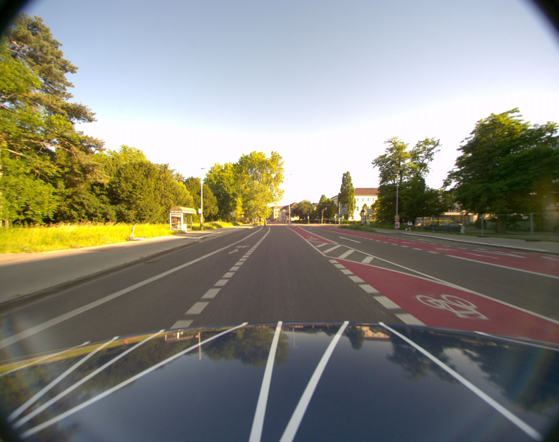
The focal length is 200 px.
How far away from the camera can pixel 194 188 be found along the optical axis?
6411 centimetres

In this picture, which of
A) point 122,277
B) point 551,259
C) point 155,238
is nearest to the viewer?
point 122,277

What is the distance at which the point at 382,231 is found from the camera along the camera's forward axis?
29.8m

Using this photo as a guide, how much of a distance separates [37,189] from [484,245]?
105 feet

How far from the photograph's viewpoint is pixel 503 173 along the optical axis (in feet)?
73.2

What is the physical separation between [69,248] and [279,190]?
66.8 meters

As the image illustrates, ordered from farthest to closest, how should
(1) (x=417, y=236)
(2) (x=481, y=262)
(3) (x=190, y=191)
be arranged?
(3) (x=190, y=191) → (1) (x=417, y=236) → (2) (x=481, y=262)

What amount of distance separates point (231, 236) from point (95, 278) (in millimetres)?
13839

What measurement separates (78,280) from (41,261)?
427cm

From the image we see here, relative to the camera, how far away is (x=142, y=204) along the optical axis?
41.6 metres

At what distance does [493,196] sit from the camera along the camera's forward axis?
74.9 feet

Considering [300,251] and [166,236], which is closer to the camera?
[300,251]

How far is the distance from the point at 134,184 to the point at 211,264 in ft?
158

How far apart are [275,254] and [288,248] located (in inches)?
68.7

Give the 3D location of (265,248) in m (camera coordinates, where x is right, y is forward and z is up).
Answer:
(-0.88, 11.32, -1.48)

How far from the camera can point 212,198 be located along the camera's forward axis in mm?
66491

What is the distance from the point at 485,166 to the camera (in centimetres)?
2507

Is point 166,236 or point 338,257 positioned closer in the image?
point 338,257

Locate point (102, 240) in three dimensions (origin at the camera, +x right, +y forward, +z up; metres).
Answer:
(-10.83, 11.93, -1.04)

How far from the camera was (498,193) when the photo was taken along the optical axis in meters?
22.6

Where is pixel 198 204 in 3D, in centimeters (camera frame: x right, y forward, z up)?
(-2601, 6225, 606)

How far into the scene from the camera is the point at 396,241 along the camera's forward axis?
15.2m

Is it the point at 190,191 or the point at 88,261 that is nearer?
the point at 88,261
